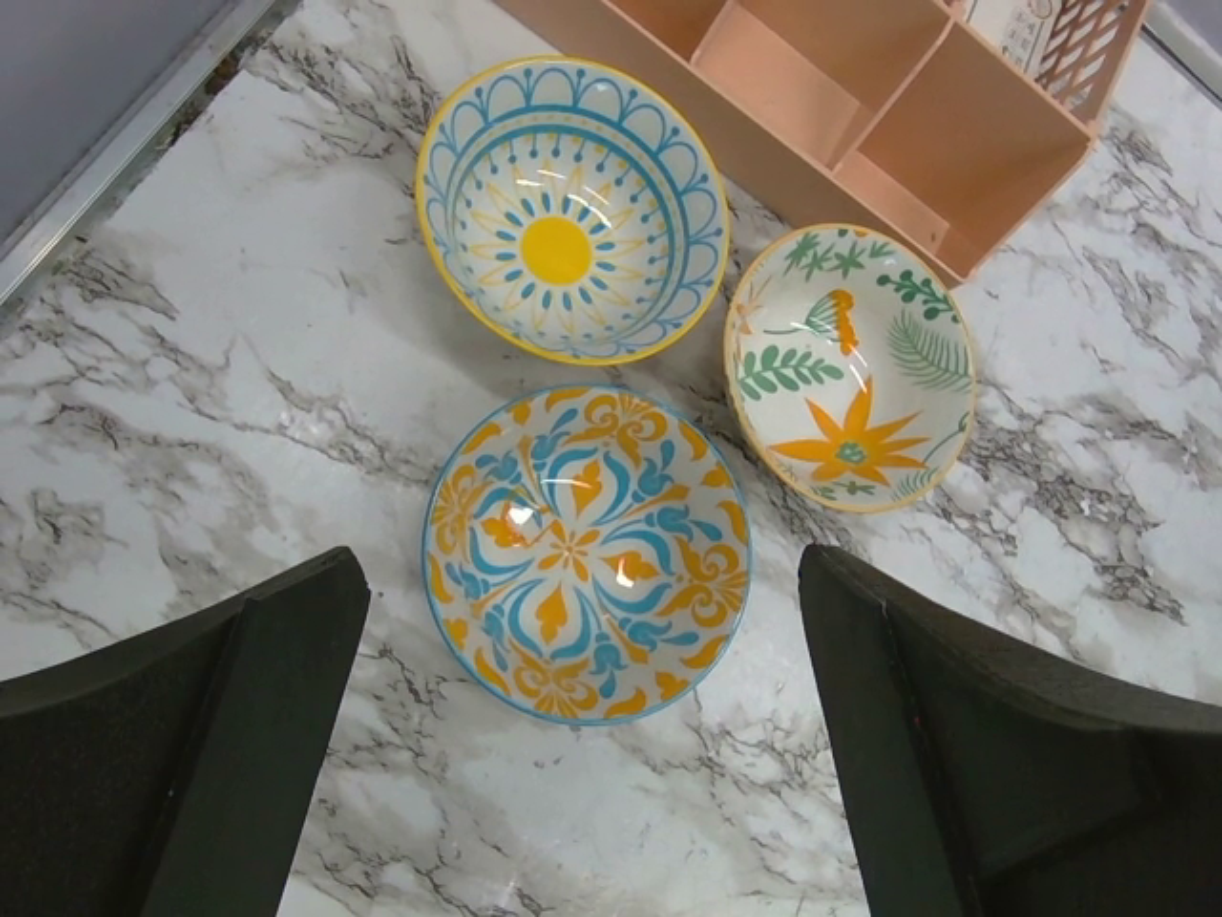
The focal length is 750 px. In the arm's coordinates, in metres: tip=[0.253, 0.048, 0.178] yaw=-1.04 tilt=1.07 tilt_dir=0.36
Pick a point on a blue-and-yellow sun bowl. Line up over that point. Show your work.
Blue-and-yellow sun bowl: pixel (575, 214)
Spot straight below the gripper: (485, 581)
Offset right in the image ≈ 0.036 m
Offset up in the image ≈ 0.158 m
Image right, in the arm's axes = (cos(yaw), sin(yaw)) = (cos(-1.04), sin(-1.04)) = (0.506, -0.862)
Image up, in the arm's axes = (-sin(yaw), cos(yaw)) = (0.862, 0.506)
Move = offset right × image right + offset up × image up = 0.036 × (0.506, -0.862) + 0.158 × (0.862, 0.506) = (0.154, 0.049) m
New position = tip + move = (0.253, 0.048) + (0.154, 0.049) = (0.407, 0.097) m
Length of the move = √(0.154² + 0.049²) = 0.162 m
Lined up before moving (within 0.02 m)? 0.162 ≥ 0.02, so no
